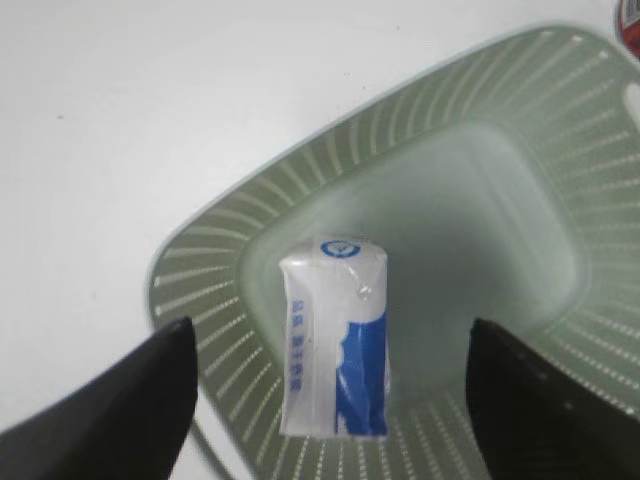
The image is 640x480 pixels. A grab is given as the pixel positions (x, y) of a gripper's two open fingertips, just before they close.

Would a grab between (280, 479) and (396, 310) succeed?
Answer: No

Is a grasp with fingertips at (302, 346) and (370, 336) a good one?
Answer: No

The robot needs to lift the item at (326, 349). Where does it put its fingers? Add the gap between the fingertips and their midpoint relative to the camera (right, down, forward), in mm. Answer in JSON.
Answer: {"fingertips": [[263, 322], [410, 324]], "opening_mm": 59, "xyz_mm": [6, 40, 199]}

